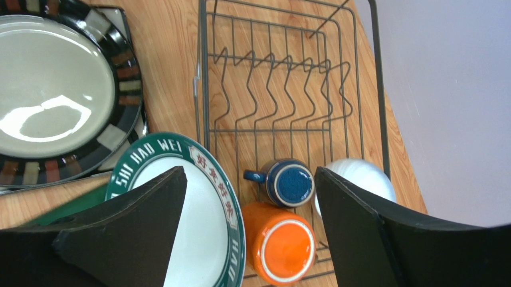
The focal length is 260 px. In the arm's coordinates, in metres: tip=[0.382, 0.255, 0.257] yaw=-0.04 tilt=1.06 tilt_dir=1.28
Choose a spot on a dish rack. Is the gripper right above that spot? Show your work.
Dish rack: pixel (281, 90)
Going straight down, the gripper lands at: (210, 172)
Offset right in the image ~ 0.149 m
Offset up in the image ~ 0.137 m
Image right, in the arm's axes = (cos(yaw), sin(yaw)) = (cos(-0.04), sin(-0.04)) = (0.999, -0.040)
Image up, in the arm's axes = (-sin(yaw), cos(yaw)) = (0.040, 0.999)
Move = offset right * image right + offset up * image up = 0.149 * (0.999, -0.040) + 0.137 * (0.040, 0.999) = (0.154, 0.131) m
Target = tip + move = (0.382, 0.255) + (0.154, 0.131) = (0.536, 0.386) m
Distance to move = sqrt(0.154**2 + 0.131**2) = 0.202 m
Lined up (within 0.02 m)? 0.202 >= 0.02, so no
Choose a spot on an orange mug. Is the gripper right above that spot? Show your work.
Orange mug: pixel (281, 238)
Going straight down, the gripper lands at: (210, 172)
Offset right in the image ~ 0.090 m
Offset up in the image ~ -0.073 m
Image right, in the arm's axes = (cos(yaw), sin(yaw)) = (cos(-0.04), sin(-0.04)) = (0.999, -0.040)
Image up, in the arm's axes = (-sin(yaw), cos(yaw)) = (0.040, 0.999)
Move = offset right * image right + offset up * image up = 0.090 * (0.999, -0.040) + (-0.073) * (0.040, 0.999) = (0.087, -0.077) m
Target = tip + move = (0.382, 0.255) + (0.087, -0.077) = (0.469, 0.178) m
Distance to move = sqrt(0.087**2 + (-0.077)**2) = 0.116 m
Lined up (within 0.02 m)? 0.116 >= 0.02, so no
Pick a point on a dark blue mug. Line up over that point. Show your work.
Dark blue mug: pixel (284, 177)
Going straight down, the gripper lands at: (210, 172)
Offset right in the image ~ 0.101 m
Offset up in the image ~ -0.006 m
Image right, in the arm's axes = (cos(yaw), sin(yaw)) = (cos(-0.04), sin(-0.04)) = (0.999, -0.040)
Image up, in the arm's axes = (-sin(yaw), cos(yaw)) = (0.040, 0.999)
Move = offset right * image right + offset up * image up = 0.101 * (0.999, -0.040) + (-0.006) * (0.040, 0.999) = (0.101, -0.010) m
Target = tip + move = (0.382, 0.255) + (0.101, -0.010) = (0.483, 0.245) m
Distance to move = sqrt(0.101**2 + (-0.010)**2) = 0.101 m
Lined up to begin with (within 0.02 m)? 0.101 >= 0.02, so no
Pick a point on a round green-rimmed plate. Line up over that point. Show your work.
Round green-rimmed plate: pixel (206, 263)
Going straight down, the gripper lands at: (210, 172)
Offset right in the image ~ 0.005 m
Offset up in the image ~ -0.090 m
Image right, in the arm's axes = (cos(yaw), sin(yaw)) = (cos(-0.04), sin(-0.04)) = (0.999, -0.040)
Image up, in the arm's axes = (-sin(yaw), cos(yaw)) = (0.040, 0.999)
Move = offset right * image right + offset up * image up = 0.005 * (0.999, -0.040) + (-0.090) * (0.040, 0.999) = (0.001, -0.090) m
Target = tip + move = (0.382, 0.255) + (0.001, -0.090) = (0.383, 0.165) m
Distance to move = sqrt(0.001**2 + (-0.090)**2) = 0.090 m
Lined up to begin with (within 0.02 m)? 0.090 >= 0.02, so no
